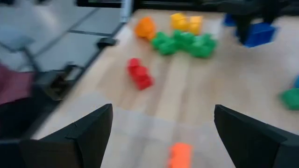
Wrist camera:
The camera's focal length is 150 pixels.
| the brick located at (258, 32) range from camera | 12.1 in |
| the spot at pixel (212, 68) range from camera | 12.8 in |
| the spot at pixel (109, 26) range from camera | 87.6 in |
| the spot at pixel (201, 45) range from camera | 13.0 in |
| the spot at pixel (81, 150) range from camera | 2.6 in |
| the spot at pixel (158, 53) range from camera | 14.7 in |
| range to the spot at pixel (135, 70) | 11.5 in |
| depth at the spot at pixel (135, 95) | 11.6 in |
